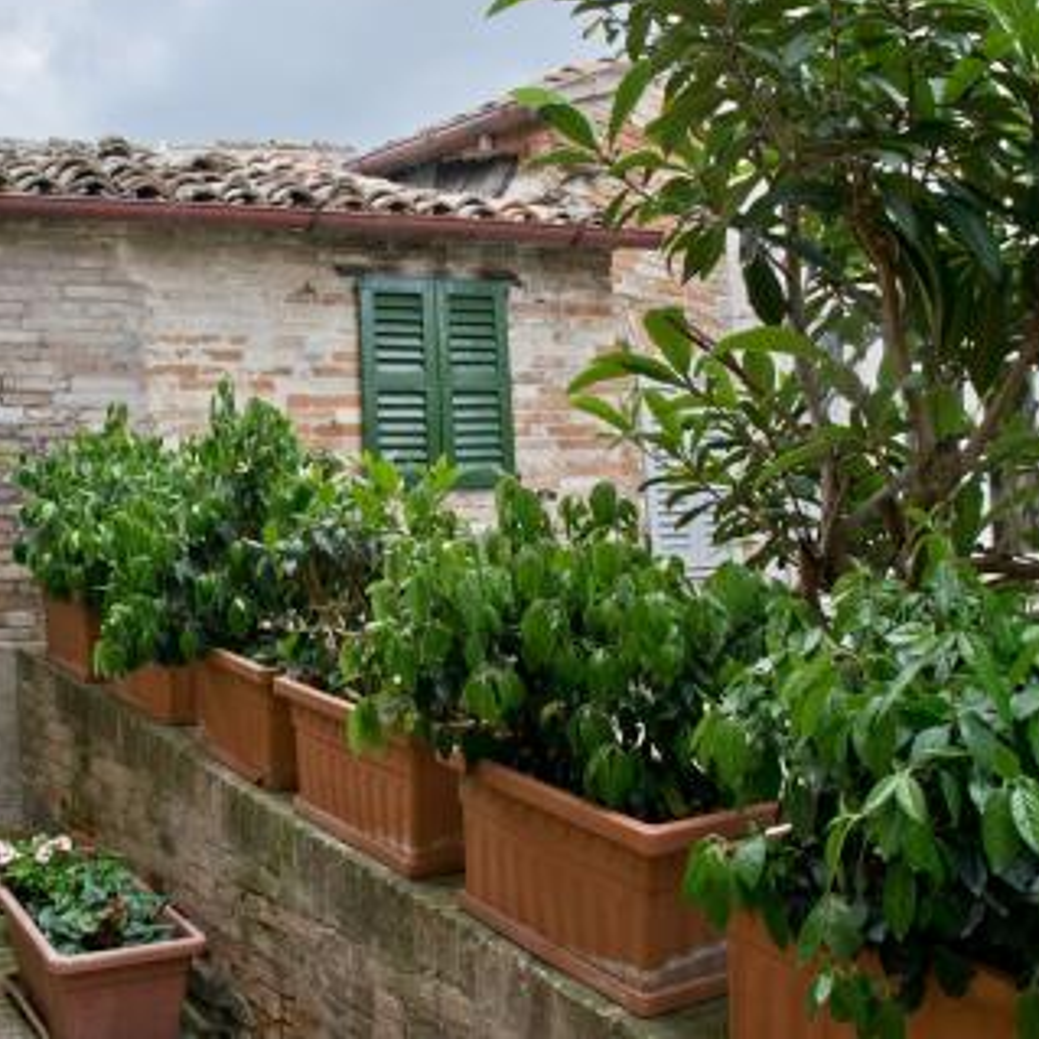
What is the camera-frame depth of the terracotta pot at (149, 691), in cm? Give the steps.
Edge pixels: (113, 689), (195, 689)
True size across the line of sight ≈ 30.0 cm
Apparent size = 195 − 113 = 82 px
Focal length ≈ 1510 px
Depth = focal length × true size / apparent size = 1510 × 30.0 / 82 = 552.4 cm
